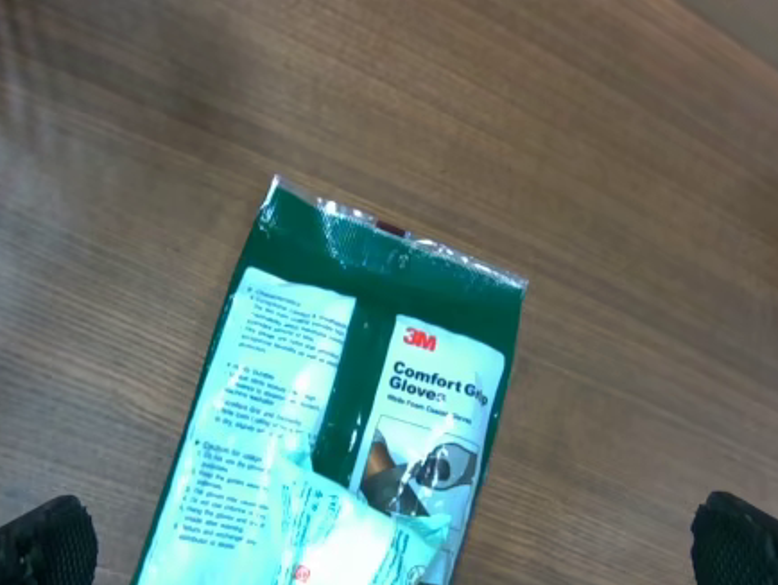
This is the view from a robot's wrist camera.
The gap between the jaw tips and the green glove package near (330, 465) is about 0.15 m.
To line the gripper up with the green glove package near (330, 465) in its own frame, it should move 0.03 m to the left and 0.09 m down.
